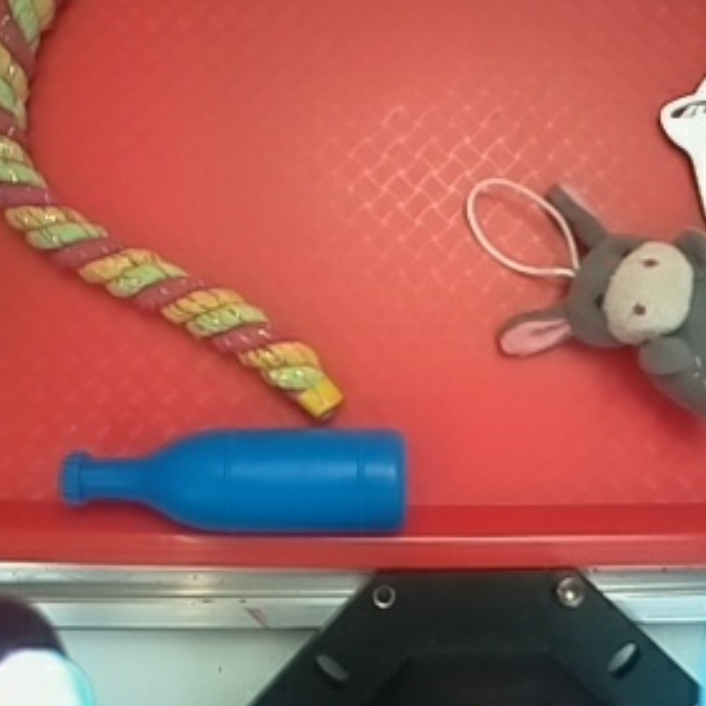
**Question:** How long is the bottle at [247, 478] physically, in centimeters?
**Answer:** It's about 10.9 centimeters long.

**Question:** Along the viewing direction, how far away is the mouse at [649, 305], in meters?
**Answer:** Around 0.258 meters.

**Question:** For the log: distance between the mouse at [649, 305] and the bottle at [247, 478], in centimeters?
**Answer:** 13.5 centimeters

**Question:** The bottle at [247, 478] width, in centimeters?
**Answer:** I'd estimate 3.2 centimeters.

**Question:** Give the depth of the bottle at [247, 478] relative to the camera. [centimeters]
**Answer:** About 25.4 centimeters from the camera.

